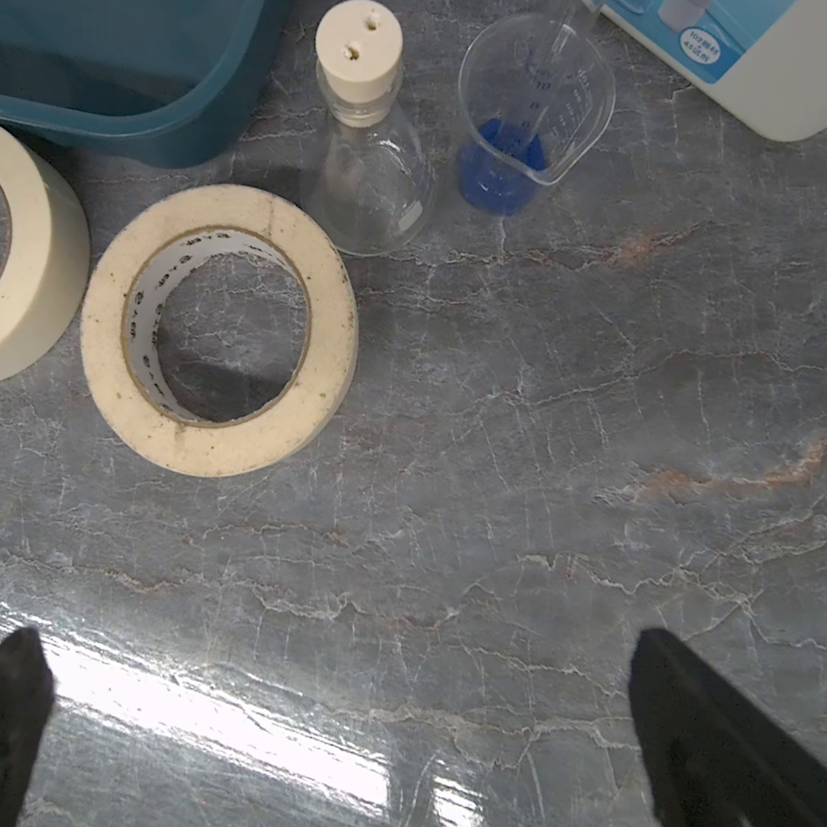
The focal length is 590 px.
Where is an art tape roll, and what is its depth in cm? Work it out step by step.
Pixel: (224, 219)
Edge pixels: (183, 191), (253, 470)
Size in pixels = sqrt((253 - 183)^2 + (470 - 191)^2) = 288 px
Real size ≈ 11.6 cm
Distance = focal length * real size / size in pixels = 590 * 11.6 / 288 = 23.8 cm
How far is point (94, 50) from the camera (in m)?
0.310
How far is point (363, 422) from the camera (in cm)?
27.5
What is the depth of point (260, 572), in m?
0.267
